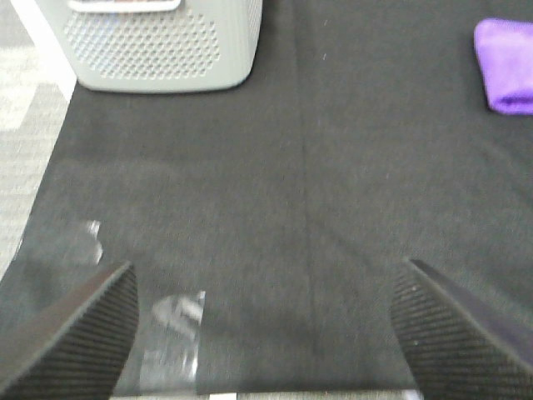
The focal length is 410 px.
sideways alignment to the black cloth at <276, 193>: right by 0.015 m
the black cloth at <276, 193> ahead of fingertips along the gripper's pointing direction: 0.268 m
